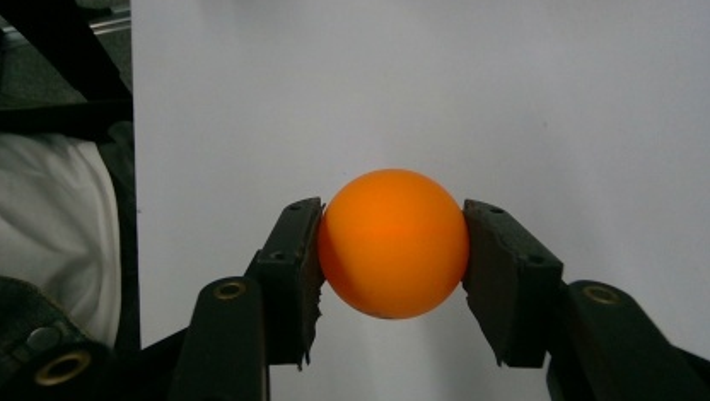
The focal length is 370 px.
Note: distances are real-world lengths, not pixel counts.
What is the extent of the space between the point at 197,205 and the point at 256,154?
4.8 centimetres

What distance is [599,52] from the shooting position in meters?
0.237

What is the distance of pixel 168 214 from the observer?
0.744 feet

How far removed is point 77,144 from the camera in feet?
1.246

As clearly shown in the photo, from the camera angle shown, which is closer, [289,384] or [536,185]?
[289,384]

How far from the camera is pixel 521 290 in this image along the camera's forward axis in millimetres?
69

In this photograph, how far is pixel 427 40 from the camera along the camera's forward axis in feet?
0.821

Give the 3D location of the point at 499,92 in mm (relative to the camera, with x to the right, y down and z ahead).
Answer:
(91, -68, 234)

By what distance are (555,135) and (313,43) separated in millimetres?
169

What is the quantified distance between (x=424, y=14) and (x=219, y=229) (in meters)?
0.199

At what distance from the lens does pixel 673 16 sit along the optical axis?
0.789 ft

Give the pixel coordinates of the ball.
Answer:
(391, 244)

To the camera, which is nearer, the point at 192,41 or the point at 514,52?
the point at 514,52

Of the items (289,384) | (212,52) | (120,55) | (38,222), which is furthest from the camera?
(120,55)

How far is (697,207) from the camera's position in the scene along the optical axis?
0.663 feet

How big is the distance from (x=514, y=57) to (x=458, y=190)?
0.101 meters

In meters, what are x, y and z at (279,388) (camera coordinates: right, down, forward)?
(-0.040, 0.098, 0.193)

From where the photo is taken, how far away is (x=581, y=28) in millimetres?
244
